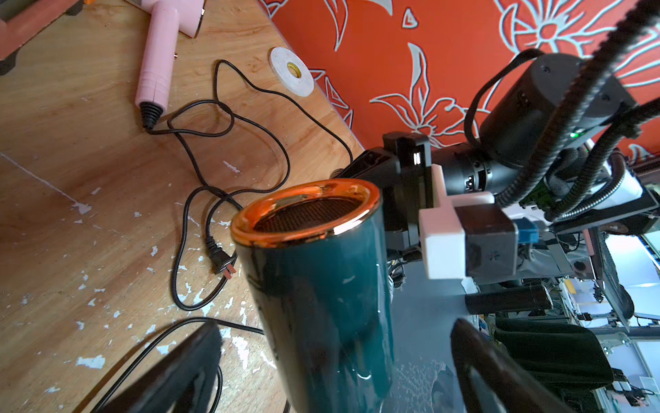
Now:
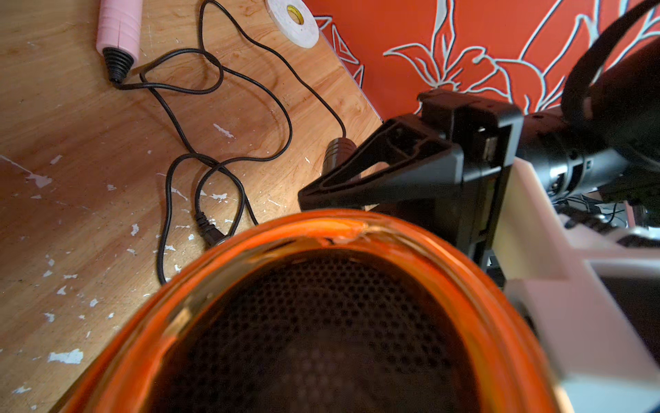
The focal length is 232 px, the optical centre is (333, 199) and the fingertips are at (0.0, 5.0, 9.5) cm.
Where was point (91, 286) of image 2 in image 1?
[116, 299]
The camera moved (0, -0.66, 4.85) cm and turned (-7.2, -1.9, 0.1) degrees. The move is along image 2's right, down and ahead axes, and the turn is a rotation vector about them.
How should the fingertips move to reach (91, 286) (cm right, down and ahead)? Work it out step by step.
In image 1: (116, 299)
Lens distortion: small
Corrected for the turn = (116, 299) rotated by (7.2, 1.9, -0.1) degrees = (139, 264)
Disparity in x = 139 - 91 = 48 px
Pixels from centre = 139 - 333 = -194 px
Depth = (focal length * move right - pixels from centre * move ahead) / disparity = (232 * 0 - (-194) * 4.85) / 48 = (0 - (-940.9)) / 48 = 940.9 / 48 = 19.6 cm
Right of the camera: about -20.6 cm
Down from the camera: about 6.9 cm
From the fingertips = (right, down, depth) - fingertips = (-20.6, 6.9, 19.6) - (0.0, 5.0, 9.5) = (-20.6, 1.9, 10.1) cm
Between the fingers? no
